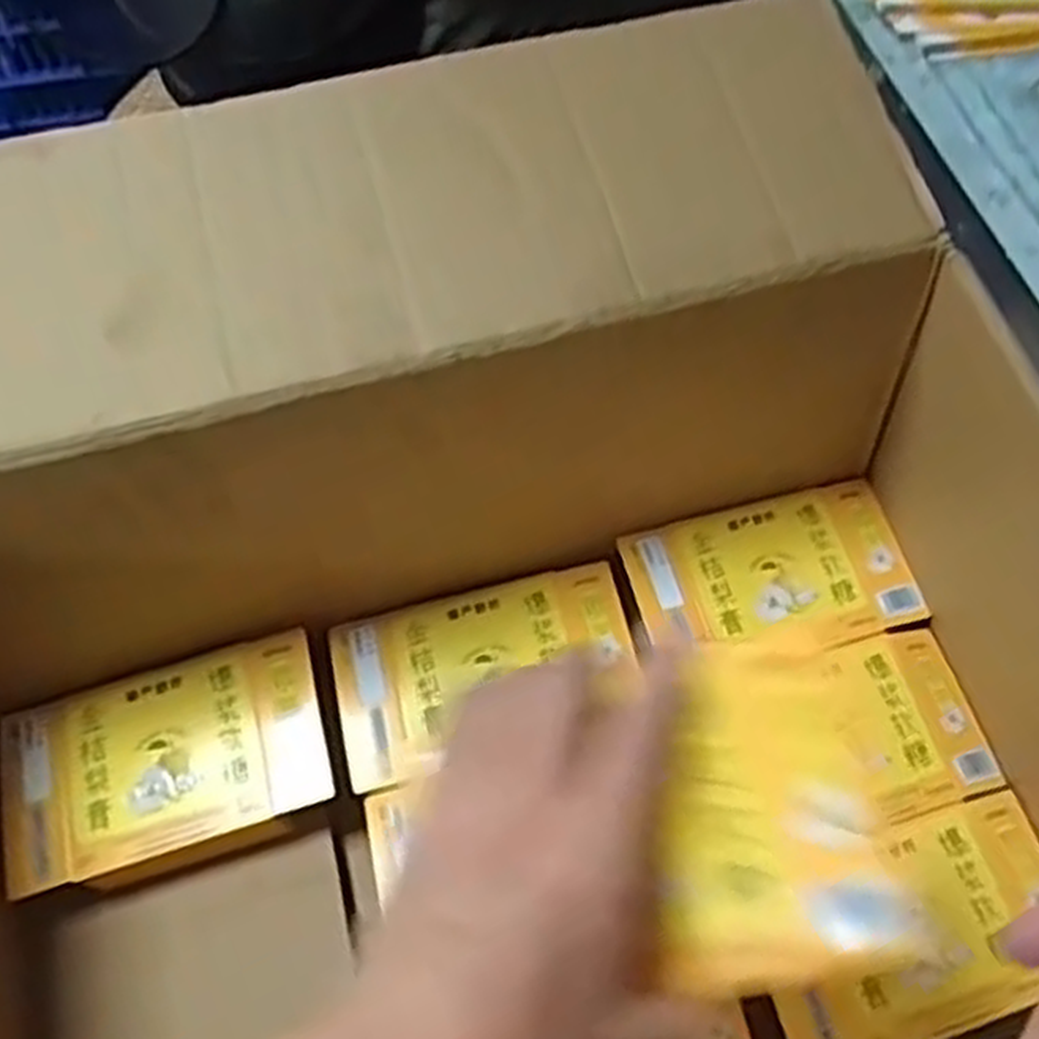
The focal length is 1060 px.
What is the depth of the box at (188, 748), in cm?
59.2
